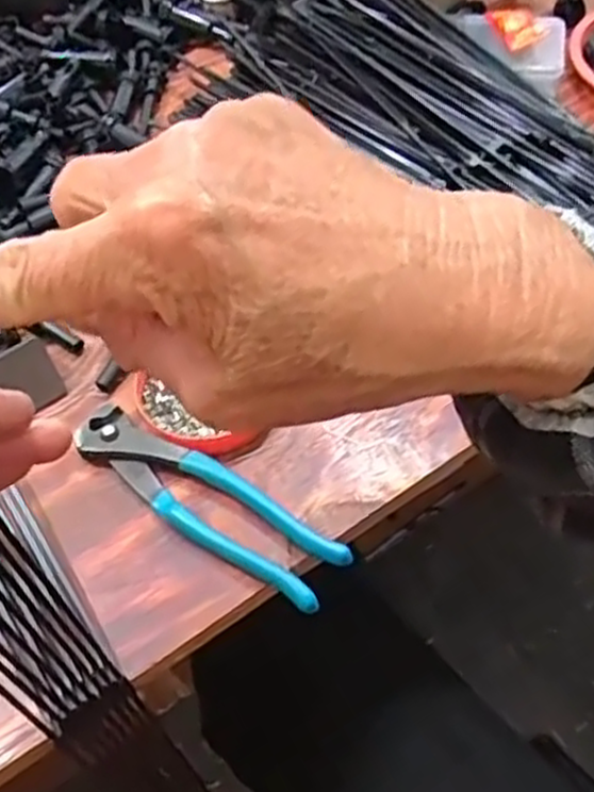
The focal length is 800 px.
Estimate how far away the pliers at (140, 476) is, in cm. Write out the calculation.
Edge pixels: (75, 437), (317, 599)
Physical size parallel to the image plane ~ 15.1 cm
Size in the image = sqrt((317 - 75)**2 + (599 - 437)**2) = 291 px
Depth = focal length * physical size / size in the image = 800 * 15.1 / 291 = 41.5 cm
